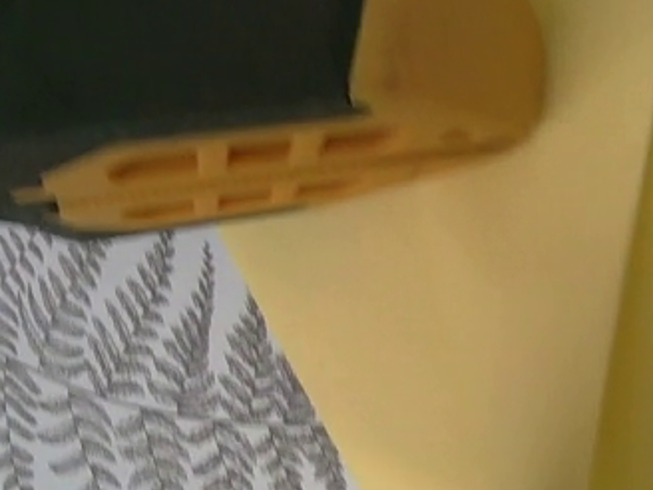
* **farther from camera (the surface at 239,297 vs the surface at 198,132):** The surface at 239,297.
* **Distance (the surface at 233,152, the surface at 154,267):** 0.08 metres.
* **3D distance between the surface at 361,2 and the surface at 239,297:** 0.08 metres.
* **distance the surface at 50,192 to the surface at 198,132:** 0.02 metres.
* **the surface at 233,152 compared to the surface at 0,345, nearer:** The surface at 233,152.
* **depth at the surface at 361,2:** 0.08 metres.
